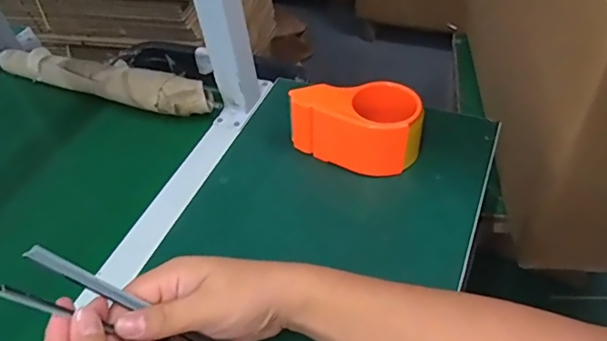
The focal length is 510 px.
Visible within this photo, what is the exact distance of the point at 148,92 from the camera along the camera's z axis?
656mm

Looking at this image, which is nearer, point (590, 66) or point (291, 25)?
point (590, 66)

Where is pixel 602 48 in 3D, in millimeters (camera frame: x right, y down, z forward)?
(274, -112, 464)

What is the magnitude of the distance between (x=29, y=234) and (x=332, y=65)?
6.257 feet

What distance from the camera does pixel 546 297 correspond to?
1.166 metres

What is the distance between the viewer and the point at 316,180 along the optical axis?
1.920 ft

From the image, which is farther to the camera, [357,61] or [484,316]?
[357,61]

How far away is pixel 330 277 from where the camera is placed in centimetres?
39.9

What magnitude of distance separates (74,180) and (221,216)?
0.713ft

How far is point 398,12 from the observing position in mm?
1909

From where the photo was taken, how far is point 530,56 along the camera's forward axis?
2.148 feet

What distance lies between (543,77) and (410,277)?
299 mm

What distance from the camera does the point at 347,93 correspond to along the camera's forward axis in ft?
1.837

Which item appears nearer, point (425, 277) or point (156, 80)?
point (425, 277)

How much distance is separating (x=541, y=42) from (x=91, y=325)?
1.890 feet

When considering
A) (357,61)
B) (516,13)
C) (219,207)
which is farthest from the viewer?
(357,61)

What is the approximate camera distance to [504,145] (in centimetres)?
76.0

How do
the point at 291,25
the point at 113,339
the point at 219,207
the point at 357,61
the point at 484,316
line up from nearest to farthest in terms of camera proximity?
the point at 113,339 → the point at 484,316 → the point at 219,207 → the point at 291,25 → the point at 357,61

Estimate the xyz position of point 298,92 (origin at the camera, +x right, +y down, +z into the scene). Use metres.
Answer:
(-0.005, -0.088, 0.563)

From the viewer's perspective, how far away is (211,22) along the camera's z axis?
1.861 feet

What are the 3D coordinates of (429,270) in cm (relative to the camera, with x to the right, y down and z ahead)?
(12.9, 10.2, 52.0)

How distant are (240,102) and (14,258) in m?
0.324

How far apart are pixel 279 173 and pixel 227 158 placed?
0.065 meters
